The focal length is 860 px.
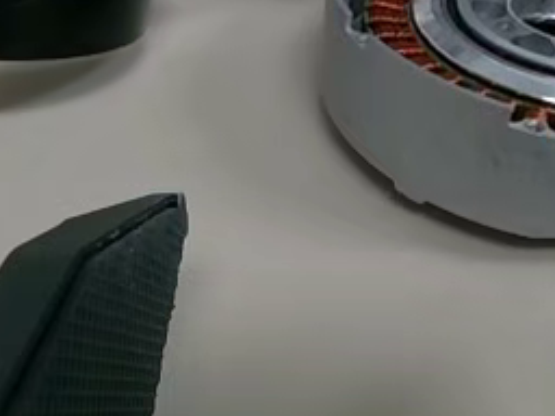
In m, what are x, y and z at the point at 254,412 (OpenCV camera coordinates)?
(-0.003, 0.027, 0.117)

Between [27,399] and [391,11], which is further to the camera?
[391,11]

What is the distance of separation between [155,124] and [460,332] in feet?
0.24

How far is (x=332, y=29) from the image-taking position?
15.5cm

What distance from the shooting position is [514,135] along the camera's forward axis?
13.1cm

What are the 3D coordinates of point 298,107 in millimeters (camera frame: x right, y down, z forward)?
(4, -21, 176)

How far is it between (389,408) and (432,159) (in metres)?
0.04

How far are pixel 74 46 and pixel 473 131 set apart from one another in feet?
0.24

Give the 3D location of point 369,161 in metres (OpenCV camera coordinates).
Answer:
(0.017, -0.008, 0.155)

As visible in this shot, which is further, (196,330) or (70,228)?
(196,330)

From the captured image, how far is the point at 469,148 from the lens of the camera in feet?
0.45

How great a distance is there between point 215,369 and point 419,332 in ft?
0.10

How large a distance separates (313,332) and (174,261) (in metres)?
0.04

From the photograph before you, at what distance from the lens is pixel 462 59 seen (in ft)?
0.48

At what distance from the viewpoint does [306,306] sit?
0.13 m

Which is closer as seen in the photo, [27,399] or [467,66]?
[27,399]

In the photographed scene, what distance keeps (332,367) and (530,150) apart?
0.05 meters

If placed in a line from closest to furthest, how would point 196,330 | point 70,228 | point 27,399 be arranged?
point 27,399, point 70,228, point 196,330

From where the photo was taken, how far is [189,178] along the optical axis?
0.16m

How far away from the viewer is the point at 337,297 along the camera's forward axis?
0.447 ft

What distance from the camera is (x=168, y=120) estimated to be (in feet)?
0.55

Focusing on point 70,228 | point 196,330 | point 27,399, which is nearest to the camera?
point 27,399

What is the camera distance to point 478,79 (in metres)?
0.15
